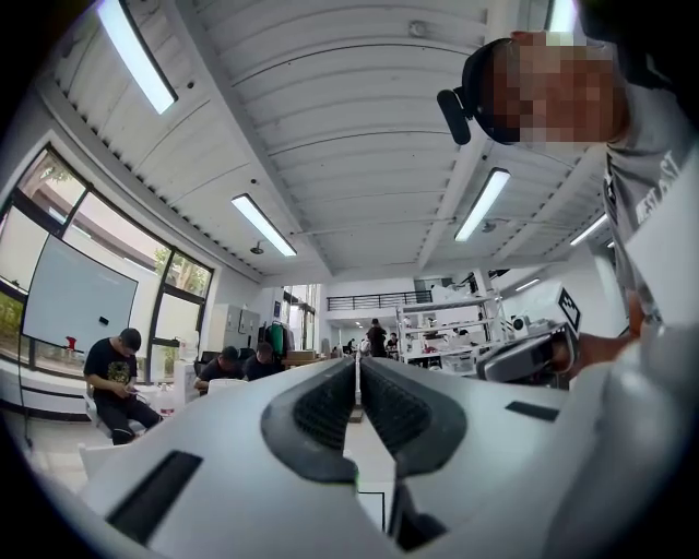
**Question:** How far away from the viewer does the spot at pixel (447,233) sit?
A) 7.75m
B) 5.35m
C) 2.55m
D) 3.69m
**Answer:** C

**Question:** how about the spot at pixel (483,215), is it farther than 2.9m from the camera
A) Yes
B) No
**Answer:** B

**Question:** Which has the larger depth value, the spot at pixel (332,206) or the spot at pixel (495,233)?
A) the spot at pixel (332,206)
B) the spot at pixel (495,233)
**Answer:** B

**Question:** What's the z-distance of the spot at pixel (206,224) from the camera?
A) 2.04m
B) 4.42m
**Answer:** A

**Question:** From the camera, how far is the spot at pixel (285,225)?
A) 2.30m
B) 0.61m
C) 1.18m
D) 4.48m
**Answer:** A

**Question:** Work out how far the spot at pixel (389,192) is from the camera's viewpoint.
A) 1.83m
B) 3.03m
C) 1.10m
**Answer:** A

